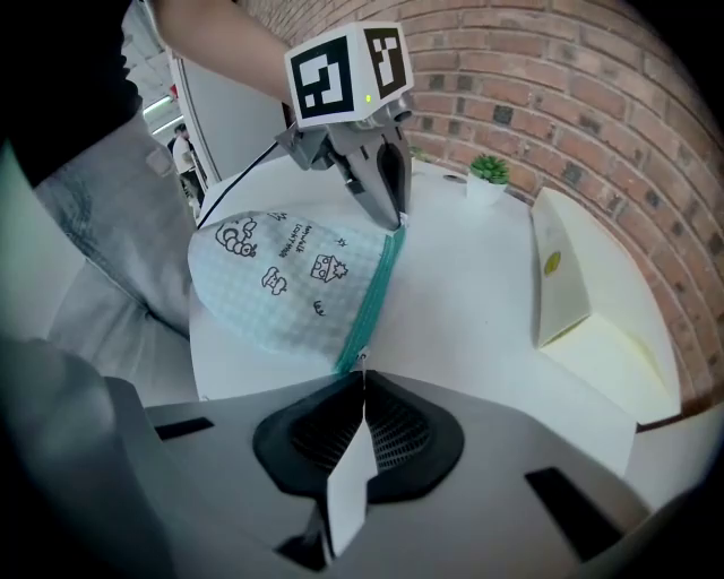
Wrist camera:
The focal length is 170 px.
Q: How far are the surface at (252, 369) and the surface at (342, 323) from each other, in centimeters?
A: Approx. 8.0 cm
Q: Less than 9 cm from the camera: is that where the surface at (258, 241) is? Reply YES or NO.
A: NO
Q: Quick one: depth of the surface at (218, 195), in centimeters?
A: Approx. 38.1 cm
